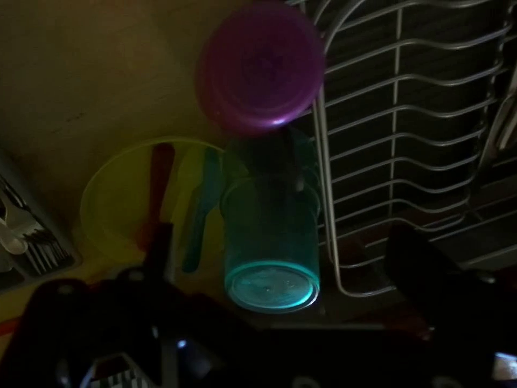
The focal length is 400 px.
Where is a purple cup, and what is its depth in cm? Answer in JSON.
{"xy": [262, 60], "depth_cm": 18.5}
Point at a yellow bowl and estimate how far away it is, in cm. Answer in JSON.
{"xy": [113, 208], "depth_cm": 42.7}
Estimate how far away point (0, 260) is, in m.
0.41
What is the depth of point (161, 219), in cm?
44.8
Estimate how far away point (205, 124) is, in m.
0.38
